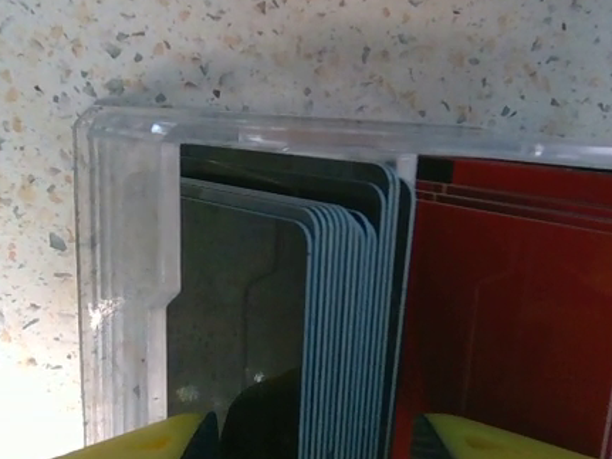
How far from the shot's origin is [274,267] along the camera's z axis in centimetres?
7.9

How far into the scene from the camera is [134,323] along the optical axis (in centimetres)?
12.4

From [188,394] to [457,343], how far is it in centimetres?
4.8

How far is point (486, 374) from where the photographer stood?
86 millimetres

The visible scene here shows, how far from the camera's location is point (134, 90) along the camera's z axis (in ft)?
0.379

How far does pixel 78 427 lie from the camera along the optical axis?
0.126 metres

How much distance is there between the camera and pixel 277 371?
0.081 metres

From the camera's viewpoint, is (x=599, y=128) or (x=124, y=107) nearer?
(x=124, y=107)

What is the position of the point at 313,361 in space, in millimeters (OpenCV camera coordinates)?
(1, 18, 77)

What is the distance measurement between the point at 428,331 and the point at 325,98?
0.059m

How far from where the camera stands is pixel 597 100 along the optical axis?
0.468 feet

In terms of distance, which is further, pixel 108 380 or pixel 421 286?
pixel 108 380

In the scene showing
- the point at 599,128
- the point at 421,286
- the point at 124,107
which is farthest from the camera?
the point at 599,128

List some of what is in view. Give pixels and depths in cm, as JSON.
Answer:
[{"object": "red cards", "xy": [518, 316], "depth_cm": 8.1}, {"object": "blue cards", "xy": [348, 358], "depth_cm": 8.0}, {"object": "box", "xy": [122, 273], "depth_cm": 12.2}]

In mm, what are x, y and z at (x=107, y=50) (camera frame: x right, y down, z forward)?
(-40, -36, 113)

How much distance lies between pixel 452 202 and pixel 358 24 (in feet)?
0.181

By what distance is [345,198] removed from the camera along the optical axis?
80mm

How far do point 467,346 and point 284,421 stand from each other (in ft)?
0.102
